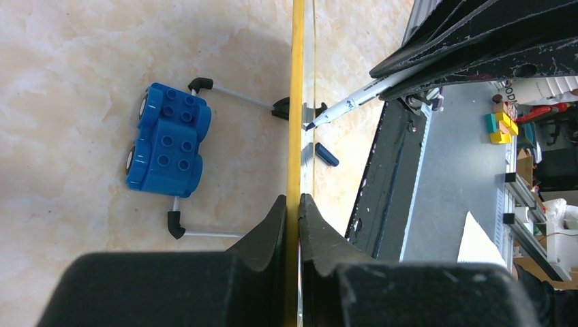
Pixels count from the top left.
Measured along its longest side, the blue block near (165, 161) is about 91 millimeters.
From where the picture was taken, the marker near (379, 84) is about 189 millimeters away.
To fit around the blue block near (165, 161), the fingers should spread 50 millimeters.
